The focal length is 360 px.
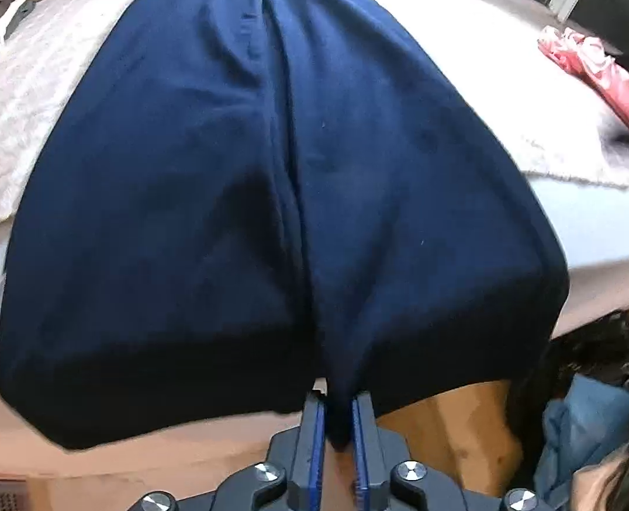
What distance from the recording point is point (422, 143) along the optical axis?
16.9 cm

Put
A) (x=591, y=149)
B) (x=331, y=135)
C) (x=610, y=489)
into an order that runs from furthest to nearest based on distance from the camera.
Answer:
(x=610, y=489) → (x=591, y=149) → (x=331, y=135)

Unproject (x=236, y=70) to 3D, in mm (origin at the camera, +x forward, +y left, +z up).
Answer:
(184, 46, 108)

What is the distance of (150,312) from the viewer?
0.364ft

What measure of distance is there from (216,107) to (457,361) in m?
0.163

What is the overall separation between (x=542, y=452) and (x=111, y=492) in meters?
0.994

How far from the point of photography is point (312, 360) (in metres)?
0.123

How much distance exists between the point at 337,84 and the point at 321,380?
0.515 feet

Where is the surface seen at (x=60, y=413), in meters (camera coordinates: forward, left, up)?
(0.104, 0.102, -0.057)

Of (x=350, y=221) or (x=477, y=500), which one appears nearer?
(x=477, y=500)

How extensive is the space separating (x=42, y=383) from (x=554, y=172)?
11.63 inches

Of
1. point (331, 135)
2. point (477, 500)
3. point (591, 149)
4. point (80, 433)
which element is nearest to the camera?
point (477, 500)

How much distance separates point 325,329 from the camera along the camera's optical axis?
115mm

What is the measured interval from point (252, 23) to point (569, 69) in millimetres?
422

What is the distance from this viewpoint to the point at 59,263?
113 mm

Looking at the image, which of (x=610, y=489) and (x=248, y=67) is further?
(x=610, y=489)

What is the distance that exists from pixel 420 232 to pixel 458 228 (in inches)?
0.75

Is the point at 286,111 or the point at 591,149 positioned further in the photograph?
the point at 591,149

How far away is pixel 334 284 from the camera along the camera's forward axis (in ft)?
0.399

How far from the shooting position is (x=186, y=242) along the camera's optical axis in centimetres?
12.4

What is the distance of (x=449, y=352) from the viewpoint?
13.5cm

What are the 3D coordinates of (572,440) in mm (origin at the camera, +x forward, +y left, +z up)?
(390, -397, -273)

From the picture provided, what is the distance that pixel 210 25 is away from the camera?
21.9 cm
